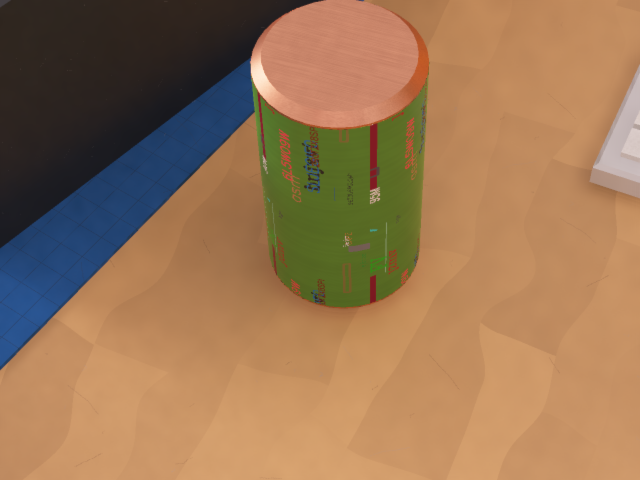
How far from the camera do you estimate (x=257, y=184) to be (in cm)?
60.4

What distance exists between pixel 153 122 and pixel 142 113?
12 millimetres

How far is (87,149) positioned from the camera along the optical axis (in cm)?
59.2

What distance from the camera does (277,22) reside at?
49.3 centimetres

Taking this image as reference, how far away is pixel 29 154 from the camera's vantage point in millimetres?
563

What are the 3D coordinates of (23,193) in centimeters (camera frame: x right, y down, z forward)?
(-13.0, -2.0, 57.5)

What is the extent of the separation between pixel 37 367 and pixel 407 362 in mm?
154

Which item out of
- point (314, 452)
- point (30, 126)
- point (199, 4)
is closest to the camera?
point (314, 452)

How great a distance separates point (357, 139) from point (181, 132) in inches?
6.73

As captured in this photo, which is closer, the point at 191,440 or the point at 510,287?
the point at 191,440

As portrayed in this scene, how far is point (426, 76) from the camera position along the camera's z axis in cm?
48.0

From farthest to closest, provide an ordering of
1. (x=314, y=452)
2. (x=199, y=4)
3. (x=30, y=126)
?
(x=199, y=4)
(x=30, y=126)
(x=314, y=452)

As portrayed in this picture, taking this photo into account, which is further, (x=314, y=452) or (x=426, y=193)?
(x=426, y=193)

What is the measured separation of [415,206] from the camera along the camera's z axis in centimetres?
53.0

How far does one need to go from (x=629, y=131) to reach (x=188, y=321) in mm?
218

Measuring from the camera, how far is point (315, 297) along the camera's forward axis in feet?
1.818

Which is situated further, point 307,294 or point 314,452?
point 307,294

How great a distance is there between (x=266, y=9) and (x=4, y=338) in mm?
205

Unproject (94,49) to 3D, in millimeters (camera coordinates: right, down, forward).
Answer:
(-96, -81, 558)

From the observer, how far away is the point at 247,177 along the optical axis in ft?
1.992

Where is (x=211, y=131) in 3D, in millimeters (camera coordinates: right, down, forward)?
(-51, -51, 622)

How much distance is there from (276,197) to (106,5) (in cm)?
11.3

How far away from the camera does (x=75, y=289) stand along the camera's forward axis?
569mm
